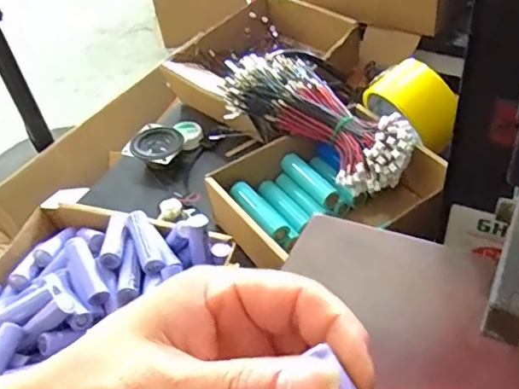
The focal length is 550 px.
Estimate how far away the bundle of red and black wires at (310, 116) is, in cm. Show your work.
Endpoints: (226, 60), (398, 184)
True span ≈ 18.5 cm
Apparent span = √((398 − 226)² + (184 − 60)²) = 212 px
Distance from the camera = focal length × true span / apparent span = 550 × 18.5 / 212 = 48.0 cm
